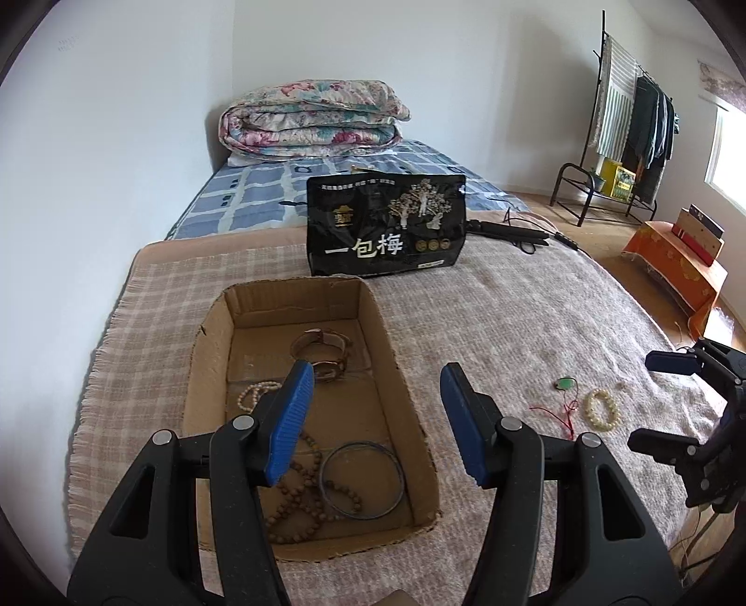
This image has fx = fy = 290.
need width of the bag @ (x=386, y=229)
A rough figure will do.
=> Roughly 15 centimeters.
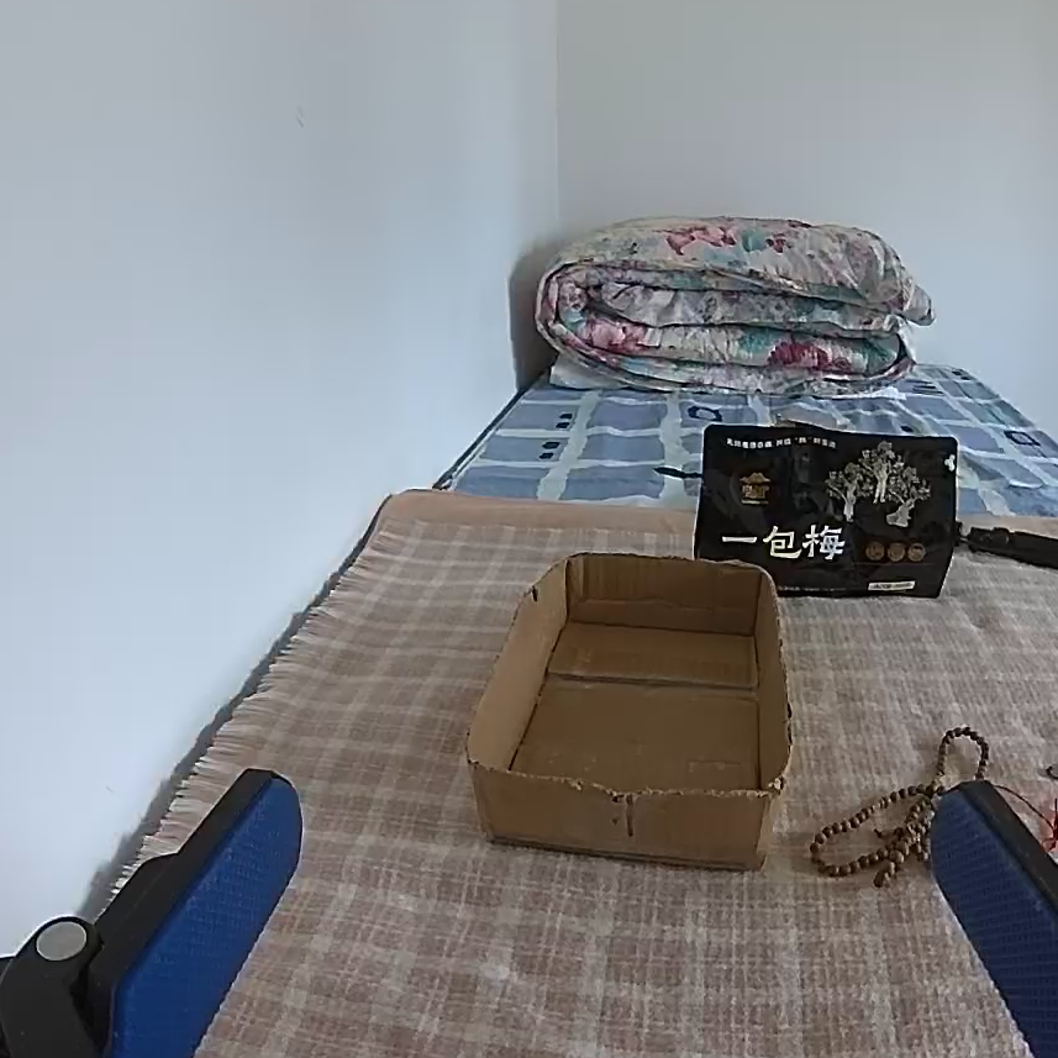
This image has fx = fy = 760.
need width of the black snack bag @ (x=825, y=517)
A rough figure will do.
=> Roughly 15 centimeters.
